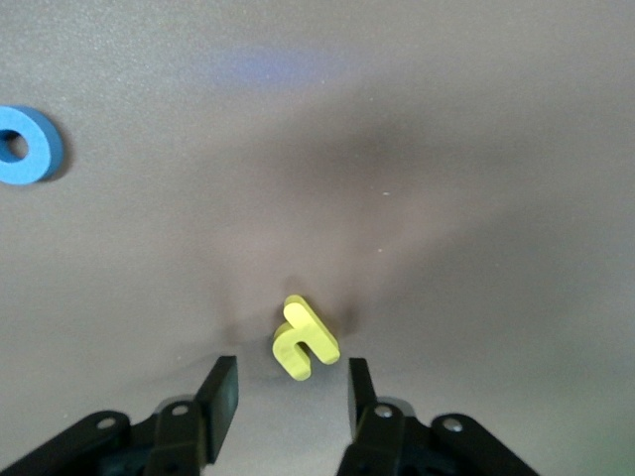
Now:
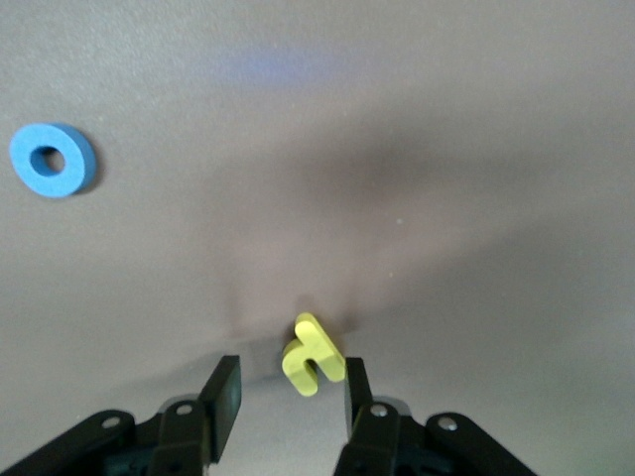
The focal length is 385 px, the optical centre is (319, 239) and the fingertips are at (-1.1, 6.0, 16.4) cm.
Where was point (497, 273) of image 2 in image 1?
[492, 255]
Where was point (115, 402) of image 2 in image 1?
[108, 401]
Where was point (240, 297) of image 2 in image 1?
[226, 281]
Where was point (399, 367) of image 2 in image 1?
[396, 352]
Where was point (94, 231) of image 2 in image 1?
[67, 220]
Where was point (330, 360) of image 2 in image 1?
[323, 342]
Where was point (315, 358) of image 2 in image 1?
[307, 340]
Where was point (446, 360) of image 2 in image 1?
[445, 345]
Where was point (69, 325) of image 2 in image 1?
[50, 321]
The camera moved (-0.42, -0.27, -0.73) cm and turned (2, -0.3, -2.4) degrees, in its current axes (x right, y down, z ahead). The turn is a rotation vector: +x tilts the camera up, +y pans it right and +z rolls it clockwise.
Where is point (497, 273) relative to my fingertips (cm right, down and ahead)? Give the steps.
Match in image 1: (492, 255)
Lens distortion: small
Without the rotation = (492, 255) rotated by (-2, 0.3, 2.4) degrees = (494, 276)
Disparity in x = 494 - 497 = -3 px, too small to triangulate
Depth ≈ 15.8 cm
Right of the camera = (x - centre x) * depth / focal length = (497 - 319) * 15.8 / 385 = 7.3 cm
Down from the camera = (y - centre y) * depth / focal length = (273 - 239) * 15.8 / 385 = 1.4 cm
Offset = (right, down, depth) - fingertips = (7.3, 1.4, 15.8) - (-1.1, 6.0, 16.4) = (8.4, -4.6, -0.6) cm
Between the fingers? no
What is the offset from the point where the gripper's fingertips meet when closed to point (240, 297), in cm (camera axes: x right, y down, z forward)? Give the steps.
Match in image 1: (226, 281)
Lens distortion: small
Without the rotation = (226, 281) rotated by (-2, 0.3, 2.4) degrees = (226, 291)
Disparity in x = 226 - 240 = -14 px
Pixels from centre = 226 - 319 = -93 px
Depth = (focal length * move right - pixels from centre * move ahead) / disparity = (385 * (-0.42) - (-93) * (-0.73)) / (-14) = (-161.7 - 67.89) / (-14) = -229.59 / (-14) = 16.4 cm
Right of the camera = (x - centre x) * depth / focal length = (240 - 319) * 16.4 / 385 = -3.4 cm
Down from the camera = (y - centre y) * depth / focal length = (297 - 239) * 16.4 / 385 = 2.5 cm
Offset = (right, down, depth) - fingertips = (-3.4, 2.5, 16.4) - (-1.1, 6.0, 16.4) = (-2.3, -3.5, 0.0) cm
Between the fingers? no
